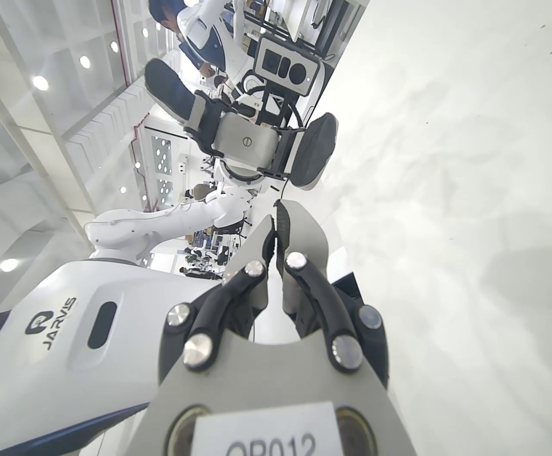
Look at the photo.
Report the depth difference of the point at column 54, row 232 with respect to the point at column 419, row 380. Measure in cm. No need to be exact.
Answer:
365
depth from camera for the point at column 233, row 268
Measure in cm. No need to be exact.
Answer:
9
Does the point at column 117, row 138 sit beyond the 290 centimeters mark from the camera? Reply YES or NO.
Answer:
YES
